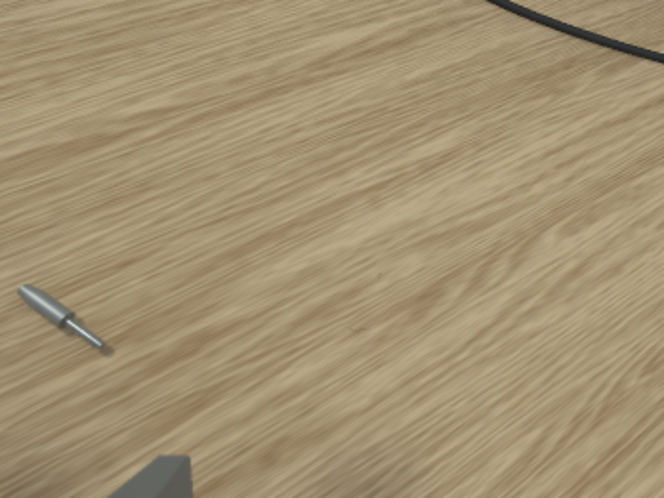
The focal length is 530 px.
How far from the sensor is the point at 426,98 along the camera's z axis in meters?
0.289

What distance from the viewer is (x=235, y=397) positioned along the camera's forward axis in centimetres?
21.5

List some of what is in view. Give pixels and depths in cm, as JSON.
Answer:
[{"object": "plug", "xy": [58, 313], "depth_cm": 21.6}]

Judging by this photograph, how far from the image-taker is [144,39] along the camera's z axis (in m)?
0.286

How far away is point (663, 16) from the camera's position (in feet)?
1.122
